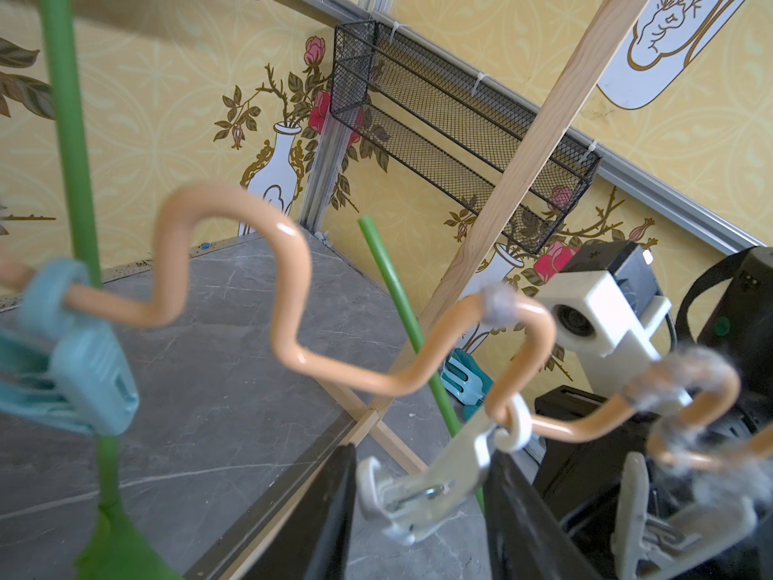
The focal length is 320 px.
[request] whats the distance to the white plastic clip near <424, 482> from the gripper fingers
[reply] 0.8 centimetres
